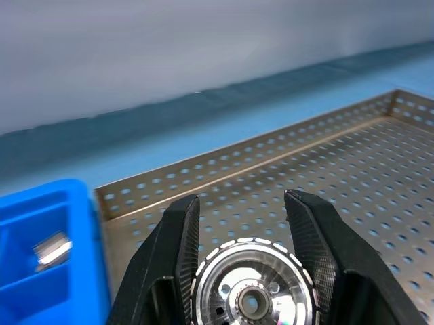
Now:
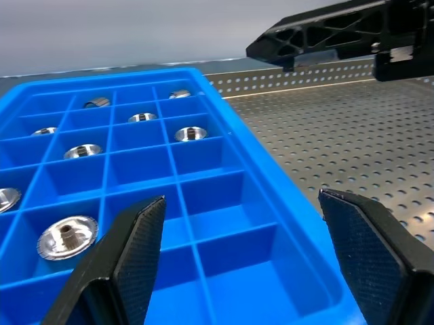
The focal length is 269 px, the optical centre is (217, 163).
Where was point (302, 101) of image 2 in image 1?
[263, 210]
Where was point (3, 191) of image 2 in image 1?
out of view
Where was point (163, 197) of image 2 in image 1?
on the gripper
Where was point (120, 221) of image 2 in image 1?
on the gripper
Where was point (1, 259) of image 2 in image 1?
out of view
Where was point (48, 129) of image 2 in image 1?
out of view
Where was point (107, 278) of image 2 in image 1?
on the gripper
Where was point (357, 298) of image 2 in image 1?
on the gripper
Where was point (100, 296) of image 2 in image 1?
on the gripper
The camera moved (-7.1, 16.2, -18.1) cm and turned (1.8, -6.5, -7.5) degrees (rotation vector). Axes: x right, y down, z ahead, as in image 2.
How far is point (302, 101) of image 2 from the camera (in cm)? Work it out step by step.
In image 1: (263, 210)
Lens distortion: small
Corrected for the turn = (263, 210) rotated by (-1.8, 6.5, 7.5) degrees = (288, 228)
Shift in y = 228 - 101 = 127 px
Pixels from centre = 228 - 163 = 65 px
Depth = (focal length * move down - pixels from centre * move ahead) / shift = (269 * 16.2 - 65 * (-18.1)) / 127 = (4357.8 - (-1176.5)) / 127 = 5534.3 / 127 = 43.6 cm
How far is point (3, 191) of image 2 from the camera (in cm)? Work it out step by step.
In image 1: out of view, so can't triangulate
Estimated depth: about 19.5 cm
